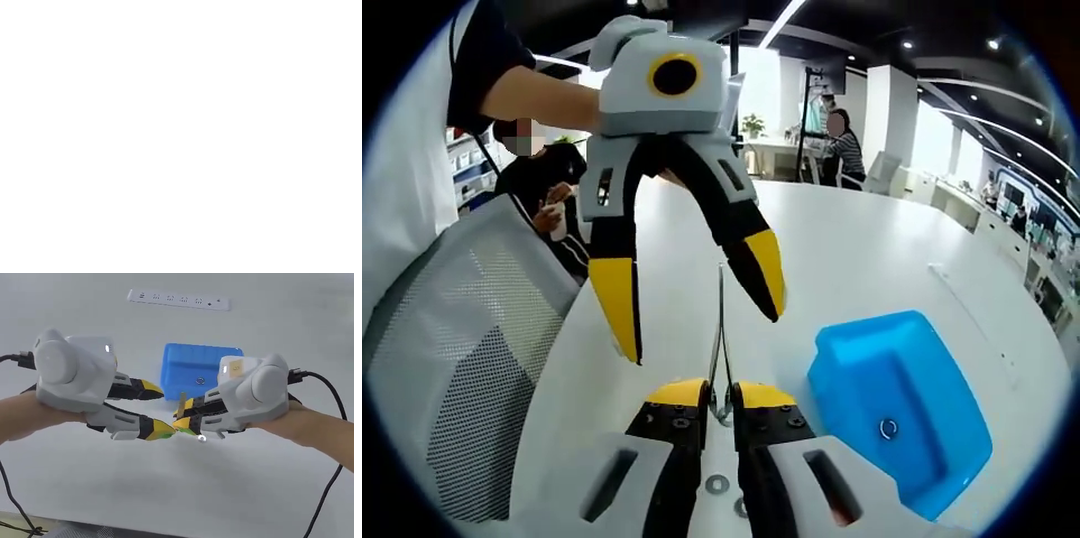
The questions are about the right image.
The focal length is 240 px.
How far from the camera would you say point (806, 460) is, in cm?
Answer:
Roughly 5.0 cm.
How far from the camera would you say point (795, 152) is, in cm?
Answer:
Roughly 181.3 cm.
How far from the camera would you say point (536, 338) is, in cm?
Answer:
Roughly 19.3 cm.
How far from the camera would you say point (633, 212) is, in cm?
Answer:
Roughly 11.1 cm.
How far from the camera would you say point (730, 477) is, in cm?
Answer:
Roughly 11.3 cm.
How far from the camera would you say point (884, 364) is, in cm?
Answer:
Roughly 17.6 cm.
